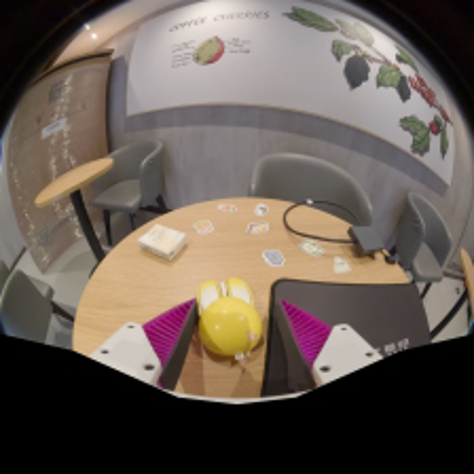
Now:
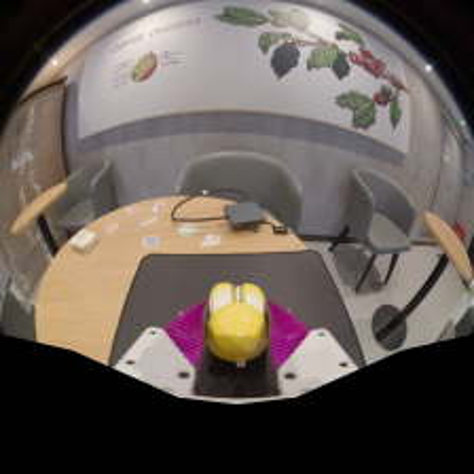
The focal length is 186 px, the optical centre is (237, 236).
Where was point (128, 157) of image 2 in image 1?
[183, 142]
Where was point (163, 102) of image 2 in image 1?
[231, 90]
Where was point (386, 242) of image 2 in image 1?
[426, 271]
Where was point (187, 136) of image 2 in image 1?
[253, 130]
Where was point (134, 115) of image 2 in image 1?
[195, 98]
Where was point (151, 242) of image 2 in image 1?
[274, 259]
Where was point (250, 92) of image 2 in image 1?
[324, 97]
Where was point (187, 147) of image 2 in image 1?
[252, 141]
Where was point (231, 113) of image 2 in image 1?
[303, 115]
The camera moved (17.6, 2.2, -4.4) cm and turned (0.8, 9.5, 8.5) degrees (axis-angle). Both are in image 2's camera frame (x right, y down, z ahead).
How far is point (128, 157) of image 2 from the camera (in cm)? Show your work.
In image 1: (183, 142)
Lens distortion: too large to triangulate
Depth ≈ 121.4 cm
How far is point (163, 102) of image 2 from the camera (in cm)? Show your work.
In image 1: (231, 90)
Lens distortion: too large to triangulate
Depth ≈ 94.1 cm
